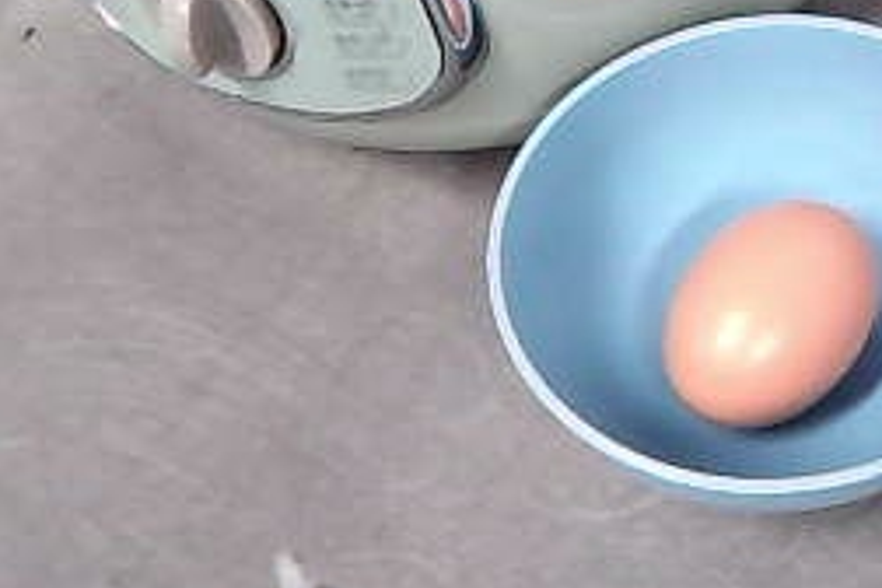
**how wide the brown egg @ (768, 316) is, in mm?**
Roughly 42 mm.

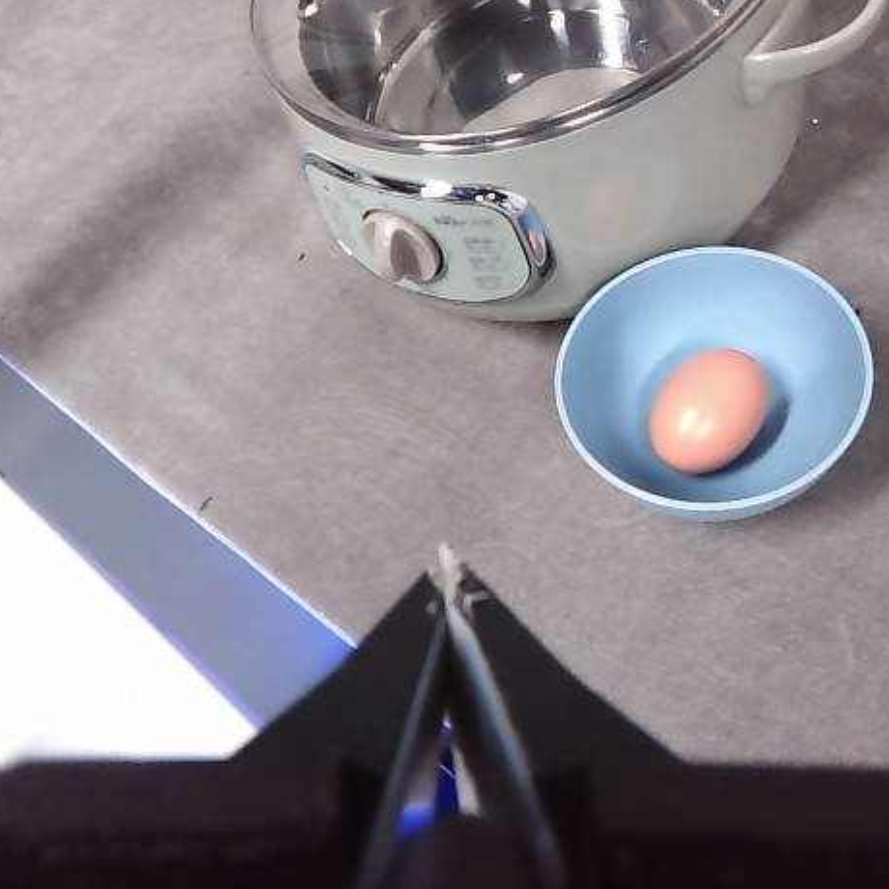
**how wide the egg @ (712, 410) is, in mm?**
Roughly 57 mm.

